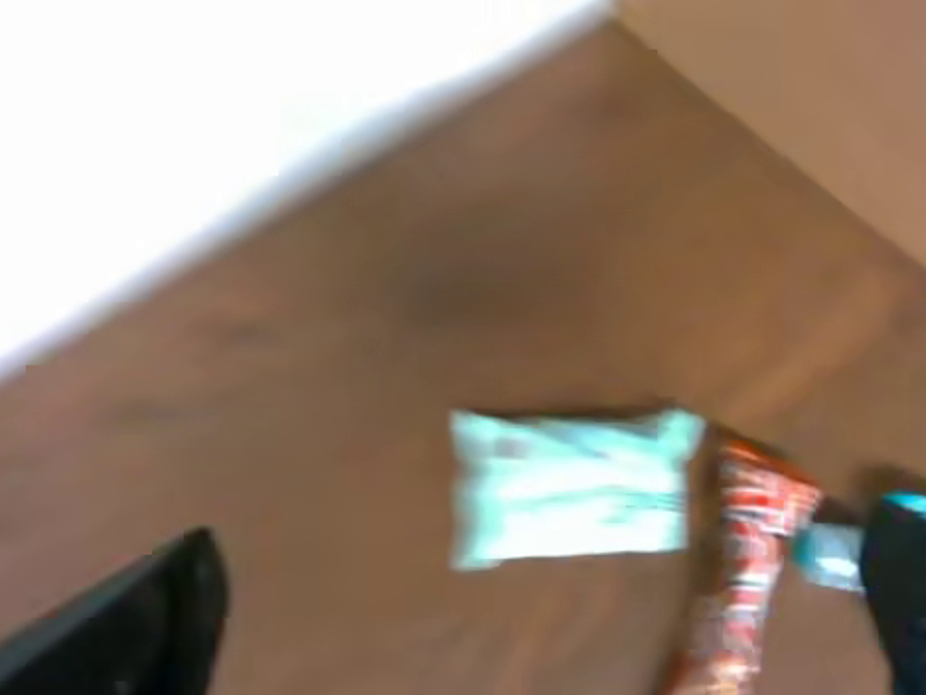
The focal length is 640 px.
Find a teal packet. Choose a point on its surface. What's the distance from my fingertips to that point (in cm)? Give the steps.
Where the fingertips would meet: at (523, 574), depth ~ 9.5 cm
Teal packet: at (573, 480), depth ~ 36.1 cm
Ahead = object depth - fingertip depth = 36.1 - 9.5 = 26.6 cm
Right of the fingertips ~ 2.7 cm
Down from the fingertips ~ 4.5 cm
Straight-line distance = sqrt(ahead**2 + right**2 + down**2) = sqrt(26.6**2 + 2.7**2 + 4.5**2) = 27.1 cm
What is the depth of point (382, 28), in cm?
37.4
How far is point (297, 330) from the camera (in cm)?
41.1
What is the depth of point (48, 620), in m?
0.069
